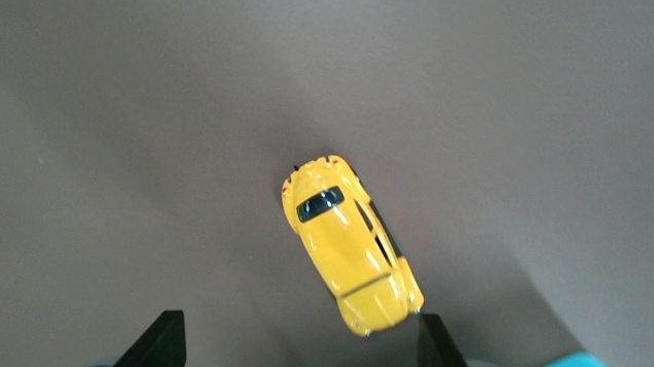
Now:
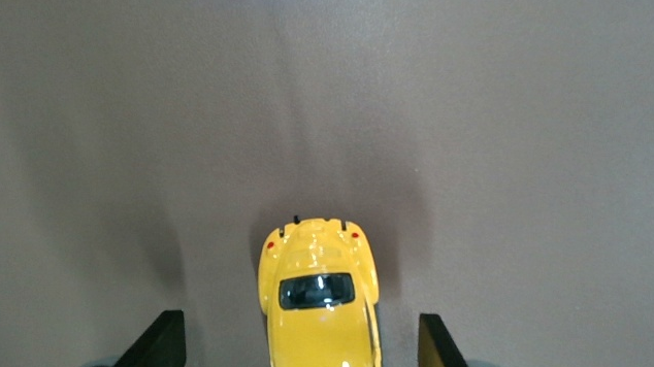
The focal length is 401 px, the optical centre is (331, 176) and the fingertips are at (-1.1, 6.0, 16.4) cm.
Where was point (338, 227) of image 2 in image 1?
[324, 161]
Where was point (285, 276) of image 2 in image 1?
[298, 204]
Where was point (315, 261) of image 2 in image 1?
[313, 186]
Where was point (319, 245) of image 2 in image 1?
[313, 176]
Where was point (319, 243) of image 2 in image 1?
[313, 175]
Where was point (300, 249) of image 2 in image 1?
[302, 183]
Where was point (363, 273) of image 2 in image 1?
[348, 182]
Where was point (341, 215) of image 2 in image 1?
[325, 153]
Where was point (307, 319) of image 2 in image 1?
[321, 222]
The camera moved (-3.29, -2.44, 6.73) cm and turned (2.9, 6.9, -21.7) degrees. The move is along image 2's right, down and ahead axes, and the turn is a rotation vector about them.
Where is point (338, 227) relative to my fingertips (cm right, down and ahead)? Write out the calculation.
Same point in image 1: (324, 161)
Lens distortion: small
Corrected for the turn = (324, 161) rotated by (-2.9, -6.9, 21.7) degrees = (279, 170)
Shift in x = 279 − 338 = -59 px
Pixels from centre = 279 − 331 = -52 px
Depth = (focal length × move right − pixels from centre × move ahead) / shift = (401 × (-3.29) − (-52) × 6.73) / (-59) = (-1319.29 − (-349.96)) / (-59) = -969.33 / (-59) = 16.4 cm
Right of the camera = (x − centre x) × depth / focal length = (338 − 331) × 16.4 / 401 = 0.3 cm
Down from the camera = (y − centre y) × depth / focal length = (227 − 176) × 16.4 / 401 = 2.1 cm
Offset = (right, down, depth) − fingertips = (0.3, 2.1, 16.4) − (-1.1, 6.0, 16.4) = (1.4, -3.9, 0.0) cm
Would closing now pinch that exact spot? no
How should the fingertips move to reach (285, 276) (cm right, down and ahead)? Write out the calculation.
Same point in image 1: (298, 204)
Lens distortion: small
Corrected for the turn = (298, 204) rotated by (-2.9, -6.9, 21.7) degrees = (237, 201)
Shift in y = 201 − 276 = -75 px
Pixels from centre = 201 − 176 = 25 px
Depth = (focal length × move down − pixels from centre × move ahead) / shift = (401 × (-2.44) − 25 × 6.73) / (-75) = (-978.44 − 168.25) / (-75) = -1146.69 / (-75) = 15.3 cm
Right of the camera = (x − centre x) × depth / focal length = (285 − 331) × 15.3 / 401 = -1.8 cm
Down from the camera = (y − centre y) × depth / focal length = (276 − 176) × 15.3 / 401 = 3.8 cm
Offset = (right, down, depth) − fingertips = (-1.8, 3.8, 15.3) − (-1.1, 6.0, 16.4) = (-0.7, -2.2, -1.1) cm
Would closing now pinch that exact spot? no
